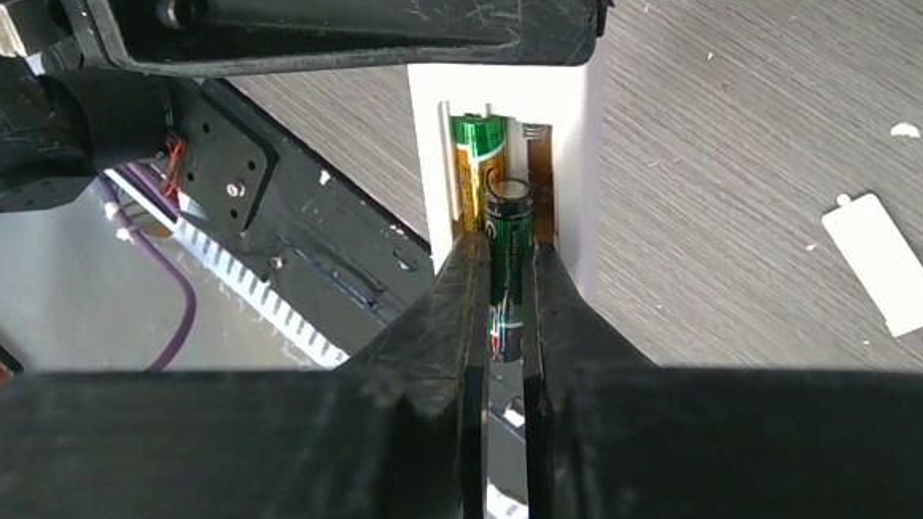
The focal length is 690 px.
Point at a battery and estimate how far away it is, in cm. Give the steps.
Position in the image: (508, 191)
Endpoints: (509, 179), (509, 362)
Size in pixels = 362 - 179 = 183 px
True size ≈ 3.6 cm
Depth = focal length * true size / size in pixels = 690 * 3.6 / 183 = 13.6 cm
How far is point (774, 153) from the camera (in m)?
0.30
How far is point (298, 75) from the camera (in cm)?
39.5
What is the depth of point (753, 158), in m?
0.30
